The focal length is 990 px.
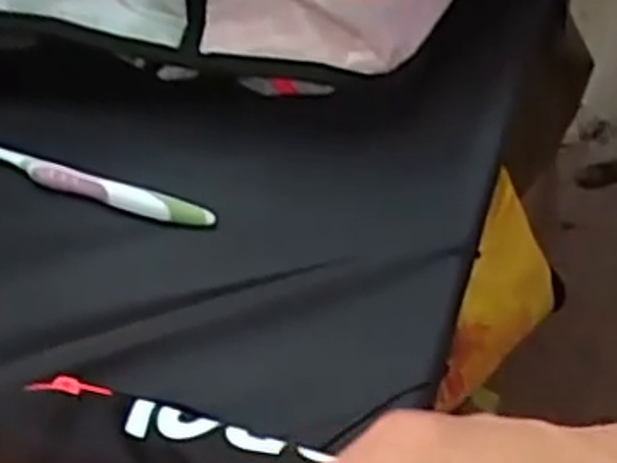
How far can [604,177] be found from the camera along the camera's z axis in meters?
1.666

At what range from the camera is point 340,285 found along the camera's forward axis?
0.475 metres

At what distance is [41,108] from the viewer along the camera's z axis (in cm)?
62.8

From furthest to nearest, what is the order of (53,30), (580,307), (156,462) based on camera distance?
(580,307) → (53,30) → (156,462)

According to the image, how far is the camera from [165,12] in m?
0.572

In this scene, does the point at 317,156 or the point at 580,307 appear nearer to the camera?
the point at 317,156

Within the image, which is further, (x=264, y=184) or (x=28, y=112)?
(x=28, y=112)

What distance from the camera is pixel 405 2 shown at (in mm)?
534

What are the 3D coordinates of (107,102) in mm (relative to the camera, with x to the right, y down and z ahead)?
(-123, -79, 613)

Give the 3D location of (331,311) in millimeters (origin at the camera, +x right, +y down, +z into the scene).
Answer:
(11, 39, 476)

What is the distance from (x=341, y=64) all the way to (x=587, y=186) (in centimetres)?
118.4

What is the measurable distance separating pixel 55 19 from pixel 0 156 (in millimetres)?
85

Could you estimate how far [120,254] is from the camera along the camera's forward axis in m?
0.514

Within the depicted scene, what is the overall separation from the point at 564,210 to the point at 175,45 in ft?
3.636

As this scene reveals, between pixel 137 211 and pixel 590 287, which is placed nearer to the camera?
pixel 137 211

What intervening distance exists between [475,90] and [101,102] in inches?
9.35

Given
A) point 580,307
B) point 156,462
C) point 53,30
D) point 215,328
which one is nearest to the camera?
point 156,462

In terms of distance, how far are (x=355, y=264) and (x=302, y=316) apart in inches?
1.42

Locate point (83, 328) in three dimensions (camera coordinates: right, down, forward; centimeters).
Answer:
(-10.7, 4.6, 47.1)

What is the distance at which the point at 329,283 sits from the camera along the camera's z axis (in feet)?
1.557

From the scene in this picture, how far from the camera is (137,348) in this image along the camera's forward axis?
466 mm

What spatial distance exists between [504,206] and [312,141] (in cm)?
22.7

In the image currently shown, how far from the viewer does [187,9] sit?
56.4 centimetres
